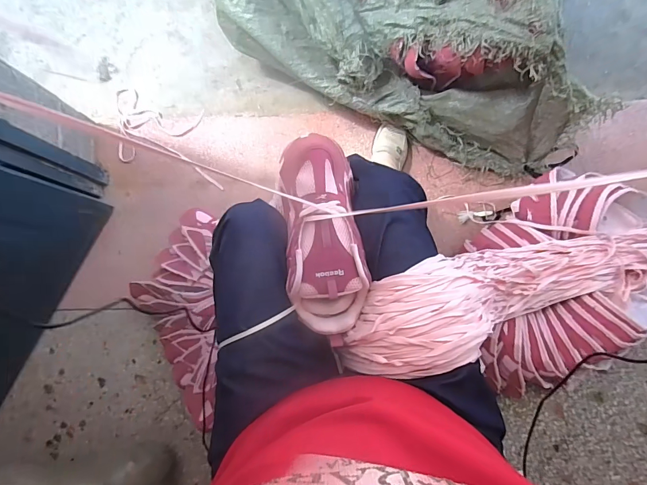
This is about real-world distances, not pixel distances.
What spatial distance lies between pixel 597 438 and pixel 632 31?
3.787 feet

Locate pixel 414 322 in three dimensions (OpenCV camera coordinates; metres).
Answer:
(0.106, 0.093, 0.435)

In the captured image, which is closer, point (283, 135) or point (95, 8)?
point (283, 135)

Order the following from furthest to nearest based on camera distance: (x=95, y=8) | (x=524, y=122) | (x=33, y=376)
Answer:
(x=95, y=8), (x=33, y=376), (x=524, y=122)

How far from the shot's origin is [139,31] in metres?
1.138

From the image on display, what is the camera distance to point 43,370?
0.939 metres

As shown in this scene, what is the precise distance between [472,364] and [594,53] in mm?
1121

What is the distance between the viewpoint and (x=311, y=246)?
1.509ft

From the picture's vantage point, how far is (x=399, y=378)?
0.451 metres

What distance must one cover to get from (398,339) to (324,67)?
694mm

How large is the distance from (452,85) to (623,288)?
585 millimetres

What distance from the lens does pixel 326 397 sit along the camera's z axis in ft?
1.276

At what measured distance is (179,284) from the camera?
2.653 feet

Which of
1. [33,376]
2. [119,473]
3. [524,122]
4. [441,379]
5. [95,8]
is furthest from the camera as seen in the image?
[95,8]

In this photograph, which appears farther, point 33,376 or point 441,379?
point 33,376

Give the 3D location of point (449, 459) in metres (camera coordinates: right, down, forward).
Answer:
(0.091, 0.157, 0.270)

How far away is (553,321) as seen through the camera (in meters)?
0.771

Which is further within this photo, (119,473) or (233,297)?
(119,473)

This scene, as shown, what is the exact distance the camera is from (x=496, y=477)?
0.255 meters

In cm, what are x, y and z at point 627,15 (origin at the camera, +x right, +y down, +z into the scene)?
(91.9, -68.8, 112.9)

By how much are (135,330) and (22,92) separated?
0.576 meters

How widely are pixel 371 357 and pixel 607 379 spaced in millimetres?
786

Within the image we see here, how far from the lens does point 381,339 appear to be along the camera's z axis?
449 millimetres
